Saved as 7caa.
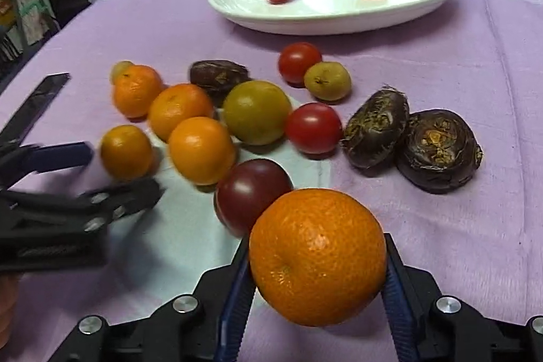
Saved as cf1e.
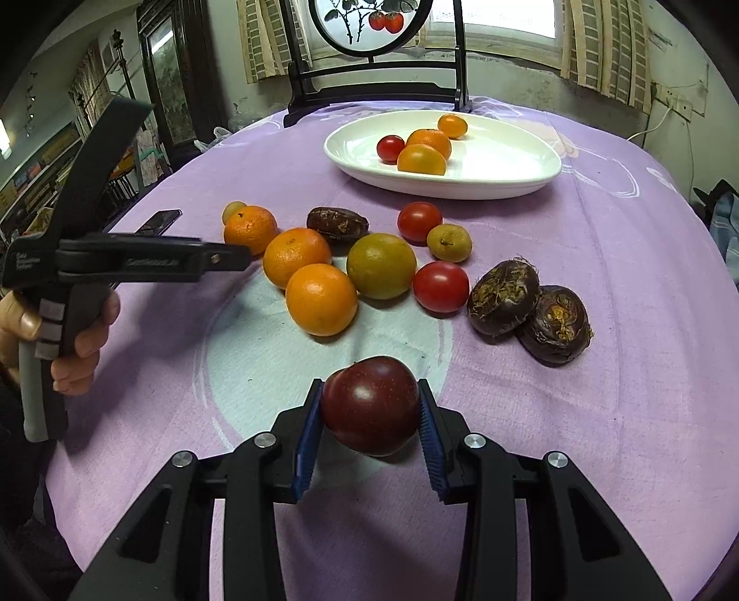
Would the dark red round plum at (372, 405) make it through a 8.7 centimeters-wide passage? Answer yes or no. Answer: Yes.
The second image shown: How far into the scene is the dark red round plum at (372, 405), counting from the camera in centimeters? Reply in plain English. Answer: The dark red round plum at (372, 405) sits 9.2 centimeters from the camera.
